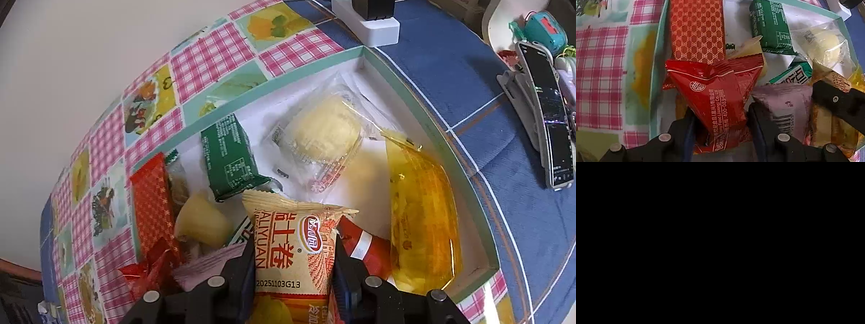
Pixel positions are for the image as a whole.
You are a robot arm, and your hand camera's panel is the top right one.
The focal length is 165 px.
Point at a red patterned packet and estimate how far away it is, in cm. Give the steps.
Location: (697, 23)
Edge pixels: (668, 25), (724, 23)
Size in pixels = √((724 - 668)² + (25 - 23)²) = 56 px
Actual size ≈ 5.5 cm
Distance = focal length · actual size / size in pixels = 165 · 5.5 / 56 = 16.2 cm
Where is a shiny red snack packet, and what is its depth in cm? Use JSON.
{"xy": [720, 98], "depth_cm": 10.1}
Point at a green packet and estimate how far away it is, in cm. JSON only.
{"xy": [769, 25], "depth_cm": 18.5}
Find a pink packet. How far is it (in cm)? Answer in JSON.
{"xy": [786, 101], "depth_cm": 11.3}
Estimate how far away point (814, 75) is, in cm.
14.3
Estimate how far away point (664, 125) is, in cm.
13.3
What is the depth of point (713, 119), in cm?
9.9
